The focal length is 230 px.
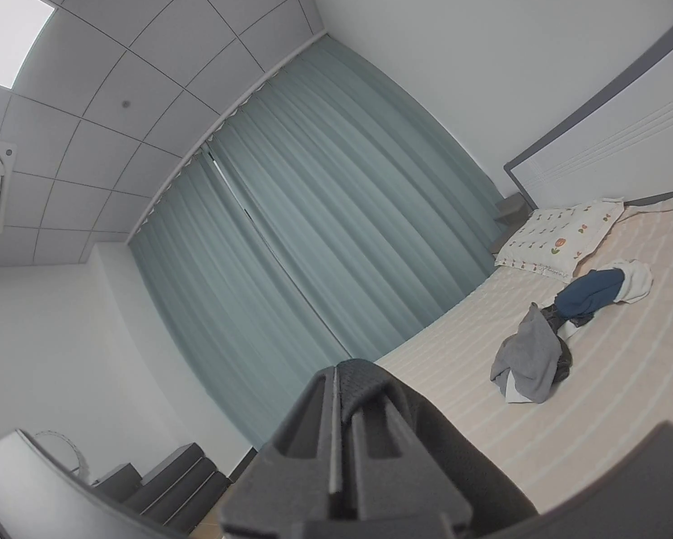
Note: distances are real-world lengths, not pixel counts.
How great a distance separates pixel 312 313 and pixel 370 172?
1.190 meters

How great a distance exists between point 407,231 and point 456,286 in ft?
1.784

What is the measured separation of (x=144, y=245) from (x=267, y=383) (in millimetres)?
2101

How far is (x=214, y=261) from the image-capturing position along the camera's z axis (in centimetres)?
202.3

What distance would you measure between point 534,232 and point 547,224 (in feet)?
0.264

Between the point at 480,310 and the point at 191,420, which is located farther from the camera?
the point at 191,420

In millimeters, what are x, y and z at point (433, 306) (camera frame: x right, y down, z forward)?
(715, 283, 1642)

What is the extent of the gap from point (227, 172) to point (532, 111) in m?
2.286

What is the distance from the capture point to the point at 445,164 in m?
1.551

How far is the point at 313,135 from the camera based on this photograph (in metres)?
1.736

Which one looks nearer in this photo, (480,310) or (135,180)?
(480,310)

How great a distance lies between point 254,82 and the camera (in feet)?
5.696

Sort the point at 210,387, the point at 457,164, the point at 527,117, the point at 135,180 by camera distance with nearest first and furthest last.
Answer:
the point at 527,117 → the point at 457,164 → the point at 135,180 → the point at 210,387

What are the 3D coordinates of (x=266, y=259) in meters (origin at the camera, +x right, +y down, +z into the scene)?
(-0.583, -0.077, 1.899)

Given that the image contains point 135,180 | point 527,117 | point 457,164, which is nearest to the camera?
point 527,117

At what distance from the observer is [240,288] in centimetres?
197.8

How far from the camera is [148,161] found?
1.692 metres

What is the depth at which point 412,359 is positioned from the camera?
1.143 metres

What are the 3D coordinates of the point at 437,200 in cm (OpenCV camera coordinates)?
(74.3, -49.7, 158.6)

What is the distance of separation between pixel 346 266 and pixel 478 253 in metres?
0.989

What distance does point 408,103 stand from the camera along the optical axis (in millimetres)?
1550

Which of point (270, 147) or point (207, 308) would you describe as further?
point (207, 308)

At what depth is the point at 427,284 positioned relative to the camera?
5.389ft
